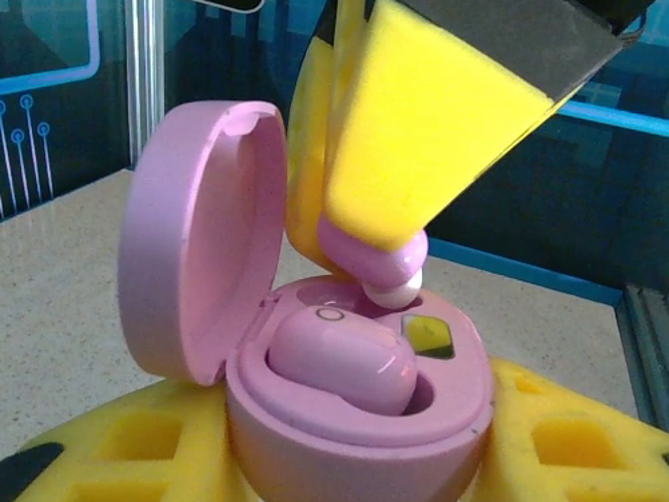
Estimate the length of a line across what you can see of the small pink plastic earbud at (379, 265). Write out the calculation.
Real size ≈ 1.7 cm
Edges: (326, 256), (421, 272)
Size in the image = √((421 − 326)² + (272 − 256)²) = 96 px
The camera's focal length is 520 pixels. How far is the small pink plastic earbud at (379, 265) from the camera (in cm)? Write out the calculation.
Distance from the camera = focal length × real size ÷ size in the image = 520 × 1.7 ÷ 96 = 9.2 cm
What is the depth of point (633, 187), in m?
0.62
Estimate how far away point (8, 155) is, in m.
0.62
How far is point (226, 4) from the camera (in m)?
0.15
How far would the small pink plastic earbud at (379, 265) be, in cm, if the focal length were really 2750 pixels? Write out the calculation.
Distance from the camera = focal length × real size ÷ size in the image = 2750 × 1.7 ÷ 96 = 48.7 cm
